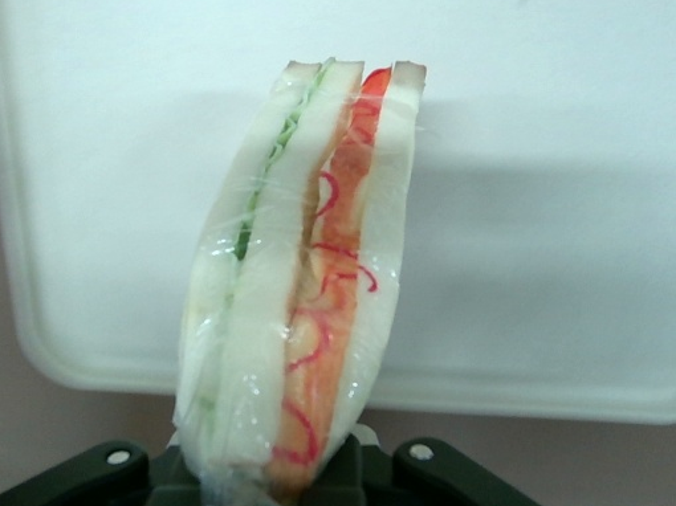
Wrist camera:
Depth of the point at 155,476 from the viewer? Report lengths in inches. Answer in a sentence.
The z-distance from the camera to the point at 155,476 is 4.2 inches.
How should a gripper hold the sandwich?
Grip it gently so the soft bread isn't crushed and the filling stays in.
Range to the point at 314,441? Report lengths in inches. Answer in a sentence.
In camera coordinates, the point at 314,441 has a depth of 4.1 inches.
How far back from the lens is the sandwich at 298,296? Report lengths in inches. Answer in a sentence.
The sandwich at 298,296 appears at a camera distance of 4.5 inches.
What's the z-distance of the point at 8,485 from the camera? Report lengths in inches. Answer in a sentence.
The image puts the point at 8,485 at a depth of 12.7 inches.
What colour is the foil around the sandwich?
It's clear plastic wrap, not foil.
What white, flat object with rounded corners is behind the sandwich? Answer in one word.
Tray
